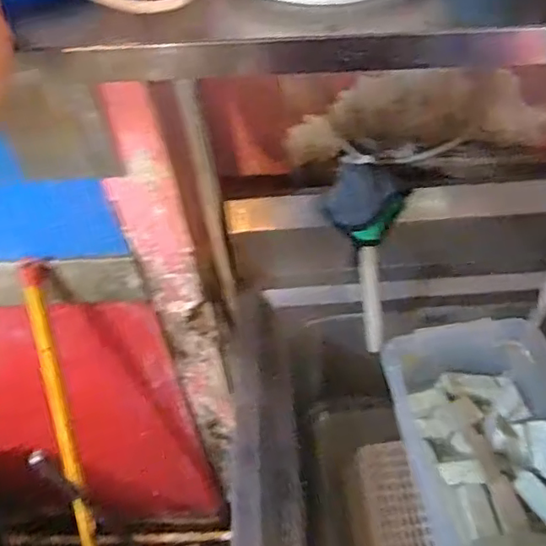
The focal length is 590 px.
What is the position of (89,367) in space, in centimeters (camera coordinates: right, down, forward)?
(-36.9, 18.9, 121.5)

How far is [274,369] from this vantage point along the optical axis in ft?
2.627

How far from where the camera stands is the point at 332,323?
2.638ft

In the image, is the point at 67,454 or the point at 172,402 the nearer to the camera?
the point at 67,454

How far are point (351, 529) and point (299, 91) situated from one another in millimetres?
608

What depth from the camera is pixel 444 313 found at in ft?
2.638

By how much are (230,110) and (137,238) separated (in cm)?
23.0

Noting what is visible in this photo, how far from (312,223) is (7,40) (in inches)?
19.05

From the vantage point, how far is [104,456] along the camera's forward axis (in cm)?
126.7

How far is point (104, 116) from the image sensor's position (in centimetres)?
60.6

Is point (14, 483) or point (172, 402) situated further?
point (14, 483)

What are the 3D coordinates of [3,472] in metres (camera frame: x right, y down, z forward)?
(-0.544, 0.403, 1.240)

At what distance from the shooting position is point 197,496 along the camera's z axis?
4.323ft

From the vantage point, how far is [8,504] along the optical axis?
1244 millimetres

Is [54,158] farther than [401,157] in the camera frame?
No

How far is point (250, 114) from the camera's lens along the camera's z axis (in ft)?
2.685

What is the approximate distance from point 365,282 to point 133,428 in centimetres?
73.0

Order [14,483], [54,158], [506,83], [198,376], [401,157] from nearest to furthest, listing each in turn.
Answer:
1. [54,158]
2. [506,83]
3. [401,157]
4. [198,376]
5. [14,483]

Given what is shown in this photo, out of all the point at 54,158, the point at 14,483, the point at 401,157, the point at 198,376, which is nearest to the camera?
the point at 54,158

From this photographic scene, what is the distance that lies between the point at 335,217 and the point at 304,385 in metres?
0.269

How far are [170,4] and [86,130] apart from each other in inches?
10.63

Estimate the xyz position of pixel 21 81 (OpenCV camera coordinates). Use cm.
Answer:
(-23.9, -18.4, 56.9)

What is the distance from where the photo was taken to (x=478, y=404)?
2.628 feet
